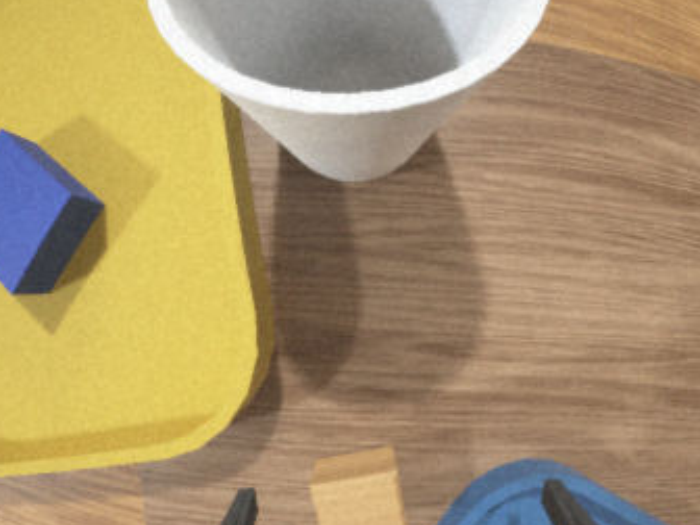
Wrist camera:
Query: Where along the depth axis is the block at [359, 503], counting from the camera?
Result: 13.6 cm.
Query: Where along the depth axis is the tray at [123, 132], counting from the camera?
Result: 16.8 cm.
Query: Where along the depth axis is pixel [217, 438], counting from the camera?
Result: 16.4 cm.
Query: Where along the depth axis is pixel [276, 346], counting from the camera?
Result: 16.6 cm.
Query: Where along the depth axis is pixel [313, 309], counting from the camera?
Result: 16.6 cm.
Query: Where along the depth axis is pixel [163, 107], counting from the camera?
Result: 16.8 cm.
